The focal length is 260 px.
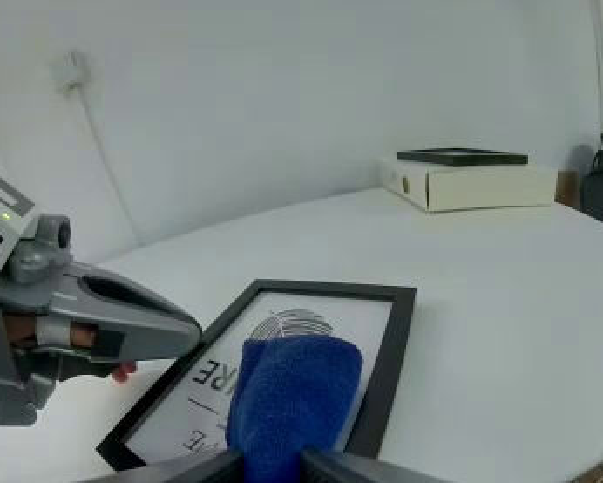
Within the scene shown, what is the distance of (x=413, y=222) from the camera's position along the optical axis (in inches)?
14.70

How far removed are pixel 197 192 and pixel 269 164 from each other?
189 millimetres

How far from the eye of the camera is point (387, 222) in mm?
392

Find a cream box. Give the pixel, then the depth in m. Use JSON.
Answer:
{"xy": [473, 185], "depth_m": 0.370}

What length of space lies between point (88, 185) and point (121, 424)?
26.89 inches

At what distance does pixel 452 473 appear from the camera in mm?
81

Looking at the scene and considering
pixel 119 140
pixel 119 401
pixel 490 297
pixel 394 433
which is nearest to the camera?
pixel 394 433

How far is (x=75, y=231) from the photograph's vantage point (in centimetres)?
59.1

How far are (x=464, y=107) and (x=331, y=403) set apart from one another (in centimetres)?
92.0

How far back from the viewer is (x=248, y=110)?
61.6cm

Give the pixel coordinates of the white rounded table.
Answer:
(551, 307)

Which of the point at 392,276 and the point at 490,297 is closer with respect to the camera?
the point at 490,297

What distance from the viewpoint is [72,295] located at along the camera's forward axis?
0.406ft

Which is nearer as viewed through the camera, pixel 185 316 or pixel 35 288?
pixel 35 288

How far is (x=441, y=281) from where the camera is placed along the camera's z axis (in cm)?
22.7

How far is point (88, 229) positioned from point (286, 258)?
62.2 centimetres

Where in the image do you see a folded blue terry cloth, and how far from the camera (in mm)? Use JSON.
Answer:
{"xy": [290, 391], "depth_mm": 99}

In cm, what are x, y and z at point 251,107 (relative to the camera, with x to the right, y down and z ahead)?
(-10.9, -32.0, 61.6)

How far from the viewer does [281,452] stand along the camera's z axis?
0.265ft

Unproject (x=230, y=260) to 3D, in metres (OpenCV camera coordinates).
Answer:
(-0.101, 0.025, 0.371)
